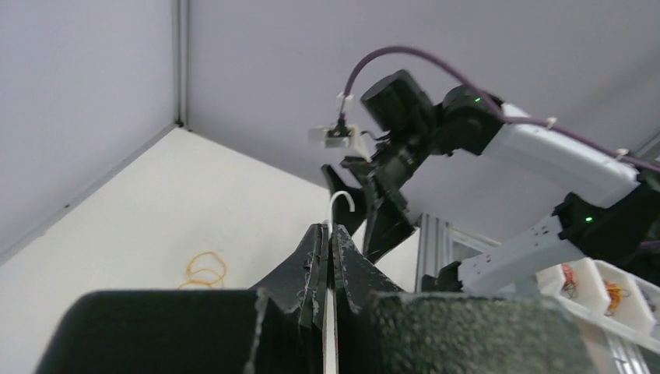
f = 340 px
farther object (the spot at (201, 248) | the spot at (19, 32))	The spot at (201, 248)
closer: the spot at (15, 89) or the spot at (132, 61)	The spot at (15, 89)
distance from camera to the spot at (503, 208)	867 mm
the spot at (482, 75) depth	663 mm
range to the spot at (131, 36)	633 mm
